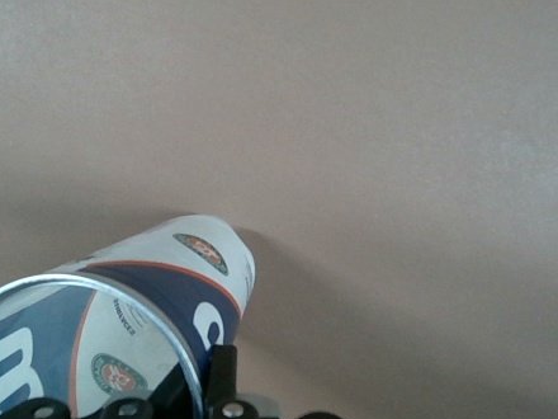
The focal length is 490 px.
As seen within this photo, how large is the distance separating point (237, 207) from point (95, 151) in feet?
0.37

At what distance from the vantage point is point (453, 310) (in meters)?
0.35

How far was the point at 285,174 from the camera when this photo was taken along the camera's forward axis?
349mm

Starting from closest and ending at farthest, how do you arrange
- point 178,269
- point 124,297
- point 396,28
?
point 124,297, point 178,269, point 396,28

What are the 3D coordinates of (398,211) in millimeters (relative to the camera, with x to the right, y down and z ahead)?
(82, 1, 349)

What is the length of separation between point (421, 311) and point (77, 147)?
0.27 meters

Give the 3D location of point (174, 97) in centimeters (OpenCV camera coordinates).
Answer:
(-7.5, -8.0, 34.7)

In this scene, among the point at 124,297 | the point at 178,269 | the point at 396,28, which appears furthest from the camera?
the point at 396,28

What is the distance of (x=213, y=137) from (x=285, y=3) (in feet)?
0.35

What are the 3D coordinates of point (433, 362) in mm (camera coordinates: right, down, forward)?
(108, 108, 356)

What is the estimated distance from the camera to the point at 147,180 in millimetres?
352

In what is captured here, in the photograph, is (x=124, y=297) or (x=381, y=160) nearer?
(x=124, y=297)

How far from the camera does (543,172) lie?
0.34 m

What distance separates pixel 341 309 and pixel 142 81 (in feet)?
0.71

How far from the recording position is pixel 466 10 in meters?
0.34

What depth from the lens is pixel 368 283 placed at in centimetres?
35.3

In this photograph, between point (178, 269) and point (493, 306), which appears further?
point (493, 306)

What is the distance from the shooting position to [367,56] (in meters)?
0.34

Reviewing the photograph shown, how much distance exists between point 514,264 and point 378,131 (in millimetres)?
130

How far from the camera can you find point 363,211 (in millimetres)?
350

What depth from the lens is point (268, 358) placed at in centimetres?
35.9

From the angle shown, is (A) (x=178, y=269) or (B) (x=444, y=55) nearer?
(A) (x=178, y=269)

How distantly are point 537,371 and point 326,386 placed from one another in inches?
5.70
